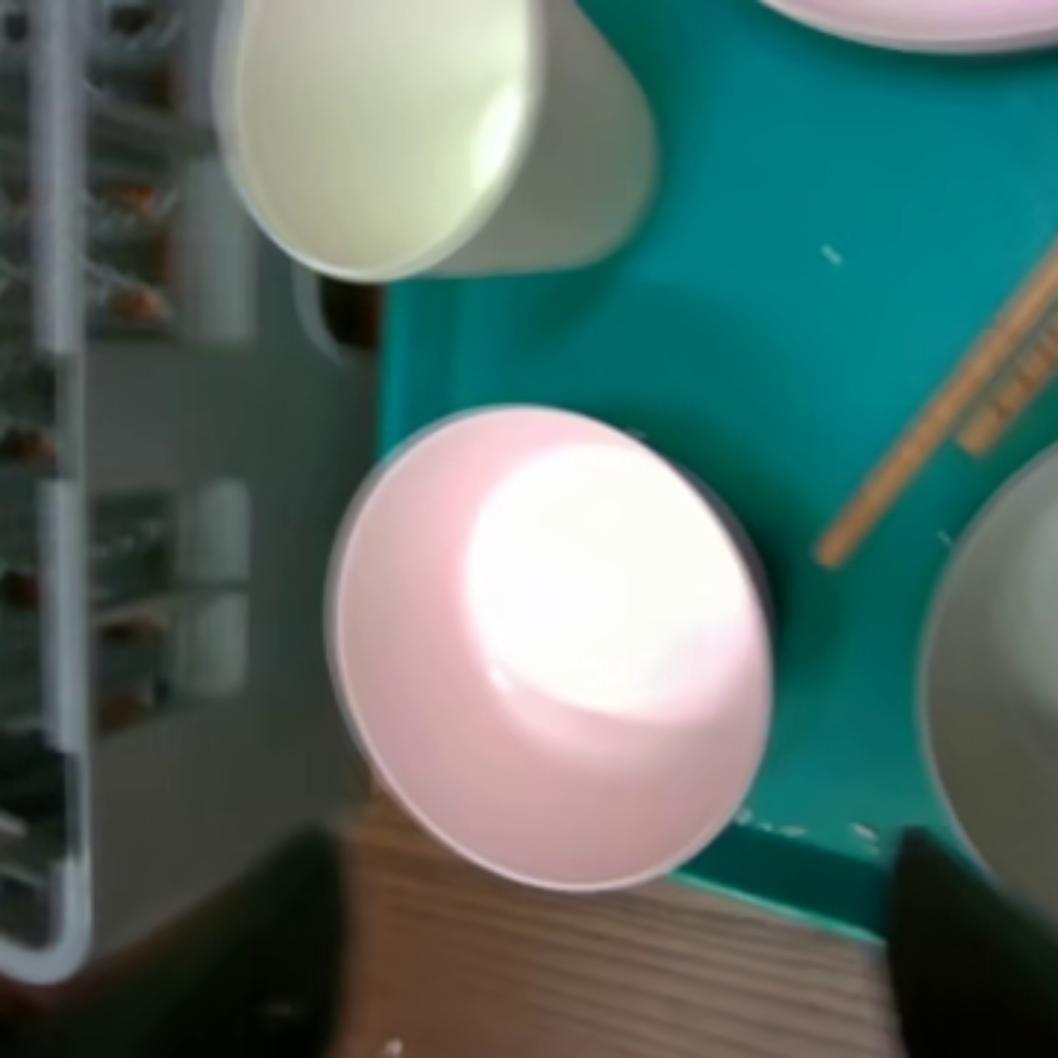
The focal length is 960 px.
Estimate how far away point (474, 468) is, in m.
0.250
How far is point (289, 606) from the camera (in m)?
0.279
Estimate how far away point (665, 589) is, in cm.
26.4
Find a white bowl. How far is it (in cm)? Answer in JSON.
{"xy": [551, 636], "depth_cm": 27.9}
